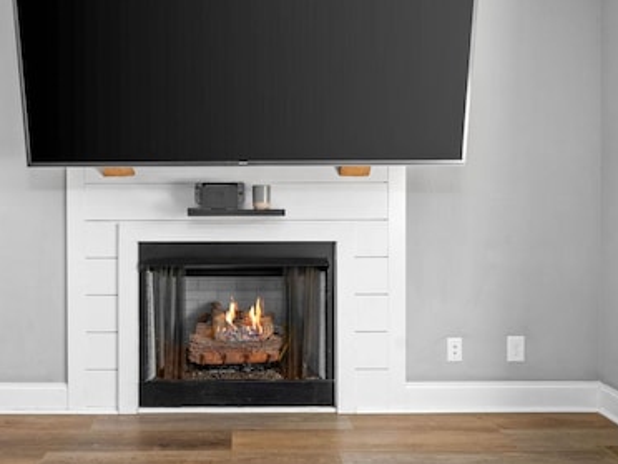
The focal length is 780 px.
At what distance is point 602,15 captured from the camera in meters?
3.65

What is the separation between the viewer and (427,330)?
370 centimetres

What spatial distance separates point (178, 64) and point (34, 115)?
0.64 m

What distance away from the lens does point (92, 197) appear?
3.51m

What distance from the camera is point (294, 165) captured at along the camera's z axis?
3.21 m

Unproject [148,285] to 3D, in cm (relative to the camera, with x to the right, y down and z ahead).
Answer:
(-74, 25, 359)

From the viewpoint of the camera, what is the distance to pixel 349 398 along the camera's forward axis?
11.8ft

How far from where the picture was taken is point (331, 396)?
360 centimetres

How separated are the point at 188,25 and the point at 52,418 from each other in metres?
1.83

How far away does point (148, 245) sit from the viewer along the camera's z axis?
356 cm

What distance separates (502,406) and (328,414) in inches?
32.0

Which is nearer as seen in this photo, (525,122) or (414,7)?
(414,7)

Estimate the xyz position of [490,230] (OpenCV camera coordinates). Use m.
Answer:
(0.83, -0.01, 3.70)

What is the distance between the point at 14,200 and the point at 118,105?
2.59 feet

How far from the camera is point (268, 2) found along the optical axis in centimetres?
305

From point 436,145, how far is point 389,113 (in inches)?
9.3

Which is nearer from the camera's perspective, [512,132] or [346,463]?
[346,463]

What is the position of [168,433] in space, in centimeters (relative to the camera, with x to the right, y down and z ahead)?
(-59, 84, 326)

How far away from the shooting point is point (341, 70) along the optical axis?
3127 millimetres

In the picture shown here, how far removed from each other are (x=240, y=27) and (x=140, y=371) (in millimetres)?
1612
